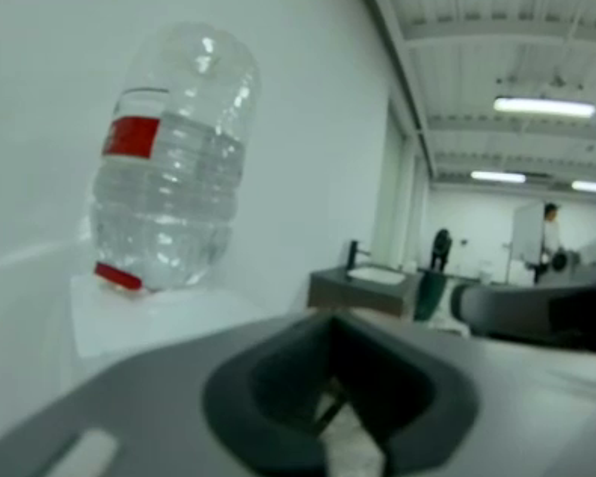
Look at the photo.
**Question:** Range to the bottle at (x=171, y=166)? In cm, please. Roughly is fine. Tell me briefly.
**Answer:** The distance between the lens and the bottle at (x=171, y=166) is 30 cm.

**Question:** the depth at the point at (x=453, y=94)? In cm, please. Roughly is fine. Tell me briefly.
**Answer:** The z-distance from the camera to the point at (x=453, y=94) is 218 cm.

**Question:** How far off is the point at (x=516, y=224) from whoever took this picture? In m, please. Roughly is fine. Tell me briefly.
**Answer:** From where the picture was taken, the point at (x=516, y=224) is about 2.78 m away.

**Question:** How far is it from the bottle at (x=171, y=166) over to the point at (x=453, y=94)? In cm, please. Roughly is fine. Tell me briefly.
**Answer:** The bottle at (x=171, y=166) and the point at (x=453, y=94) sit about 341 cm from each other.

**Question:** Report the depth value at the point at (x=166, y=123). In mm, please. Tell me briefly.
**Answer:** The depth of the point at (x=166, y=123) is 280 mm.

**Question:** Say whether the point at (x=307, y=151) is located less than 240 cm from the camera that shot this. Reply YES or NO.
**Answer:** YES

